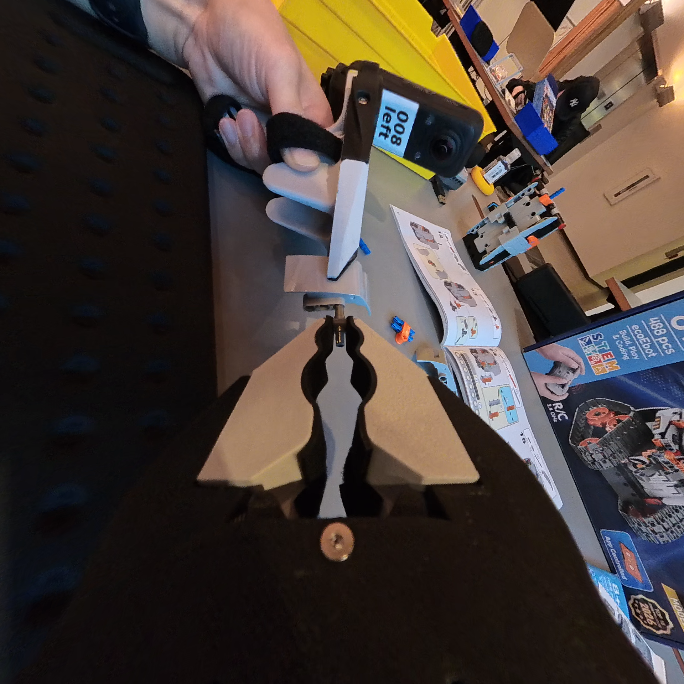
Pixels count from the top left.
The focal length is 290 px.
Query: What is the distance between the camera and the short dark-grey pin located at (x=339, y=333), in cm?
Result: 14 centimeters
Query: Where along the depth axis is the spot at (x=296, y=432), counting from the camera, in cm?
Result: 8 centimeters
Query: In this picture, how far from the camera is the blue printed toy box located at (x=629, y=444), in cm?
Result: 31 centimeters
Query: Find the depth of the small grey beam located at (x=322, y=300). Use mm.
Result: 155 millimeters
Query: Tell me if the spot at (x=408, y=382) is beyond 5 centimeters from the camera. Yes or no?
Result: yes
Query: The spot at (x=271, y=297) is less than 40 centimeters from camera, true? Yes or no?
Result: yes
